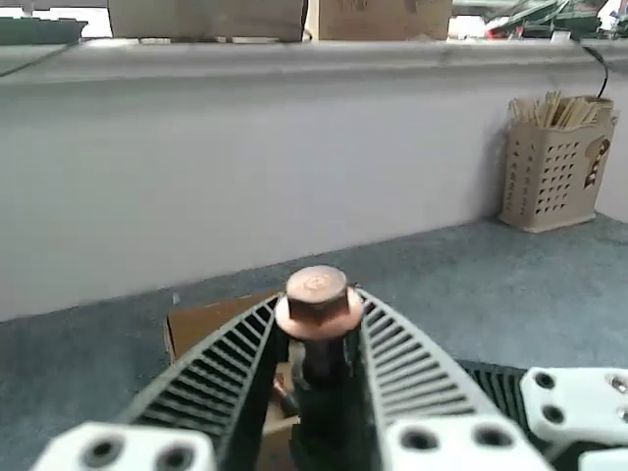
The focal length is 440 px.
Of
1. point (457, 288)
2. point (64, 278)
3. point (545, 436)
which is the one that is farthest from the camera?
point (457, 288)

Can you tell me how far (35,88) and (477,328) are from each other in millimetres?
472

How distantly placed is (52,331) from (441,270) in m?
0.442

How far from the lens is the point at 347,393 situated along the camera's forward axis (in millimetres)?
118

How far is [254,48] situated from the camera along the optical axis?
0.429m

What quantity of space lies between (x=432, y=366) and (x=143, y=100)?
0.425m

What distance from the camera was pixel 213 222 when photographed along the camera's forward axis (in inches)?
20.27

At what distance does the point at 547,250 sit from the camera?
23.73 inches

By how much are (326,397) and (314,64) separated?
16.35 inches

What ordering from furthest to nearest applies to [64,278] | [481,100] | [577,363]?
1. [481,100]
2. [64,278]
3. [577,363]

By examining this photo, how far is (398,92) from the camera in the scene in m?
0.550

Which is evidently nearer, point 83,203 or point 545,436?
point 545,436

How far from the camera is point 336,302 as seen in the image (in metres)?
0.108

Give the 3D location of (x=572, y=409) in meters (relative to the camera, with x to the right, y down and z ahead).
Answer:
(0.070, 0.047, 0.120)

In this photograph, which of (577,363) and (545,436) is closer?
(545,436)

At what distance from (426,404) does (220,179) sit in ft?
1.461

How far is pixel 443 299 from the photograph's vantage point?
49.4cm

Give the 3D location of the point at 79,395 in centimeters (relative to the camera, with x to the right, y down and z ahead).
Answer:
(-19.5, 13.4, 37.1)

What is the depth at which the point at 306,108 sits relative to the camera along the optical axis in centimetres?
50.8

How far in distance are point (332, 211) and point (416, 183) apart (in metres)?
0.133

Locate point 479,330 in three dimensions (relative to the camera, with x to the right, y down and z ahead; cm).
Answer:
(16.5, 9.5, 44.2)

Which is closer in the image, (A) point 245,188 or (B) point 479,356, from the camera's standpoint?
(B) point 479,356

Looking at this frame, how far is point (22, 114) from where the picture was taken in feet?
1.314
